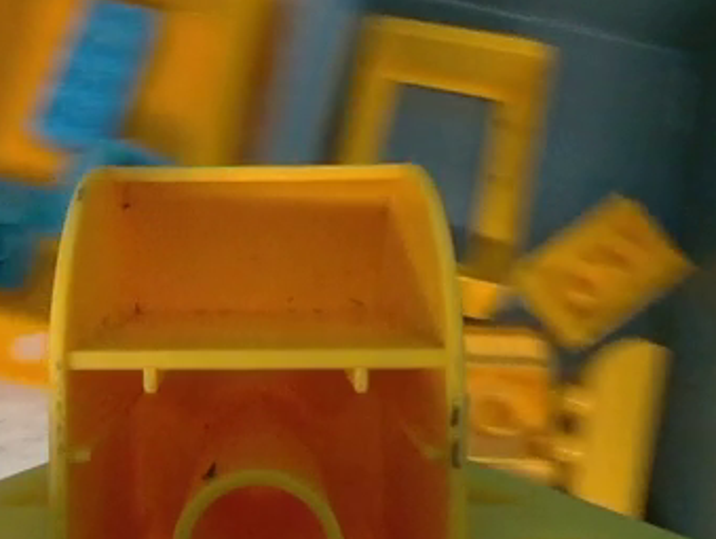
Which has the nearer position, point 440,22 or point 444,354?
point 444,354

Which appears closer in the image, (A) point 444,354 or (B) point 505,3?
(A) point 444,354

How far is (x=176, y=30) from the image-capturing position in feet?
1.103

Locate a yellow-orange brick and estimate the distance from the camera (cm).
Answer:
(254,394), 9.7 cm

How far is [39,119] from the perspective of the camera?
0.992 feet

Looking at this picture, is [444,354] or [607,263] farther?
[607,263]

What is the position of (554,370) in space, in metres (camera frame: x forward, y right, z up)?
(0.302, 0.067, -0.034)

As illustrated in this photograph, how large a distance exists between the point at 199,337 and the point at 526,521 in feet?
0.109

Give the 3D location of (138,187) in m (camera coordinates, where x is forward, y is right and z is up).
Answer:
(0.084, -0.023, 0.009)

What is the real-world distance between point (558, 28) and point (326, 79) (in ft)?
0.567

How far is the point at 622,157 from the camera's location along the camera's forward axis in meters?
0.338

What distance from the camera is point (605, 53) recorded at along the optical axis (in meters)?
0.348

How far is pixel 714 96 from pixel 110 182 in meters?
0.289

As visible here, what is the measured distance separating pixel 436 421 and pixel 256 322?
2.4 centimetres

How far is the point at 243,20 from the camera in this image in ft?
0.848

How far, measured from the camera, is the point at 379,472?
93mm

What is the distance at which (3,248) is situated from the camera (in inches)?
11.36

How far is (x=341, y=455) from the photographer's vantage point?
9.4 centimetres
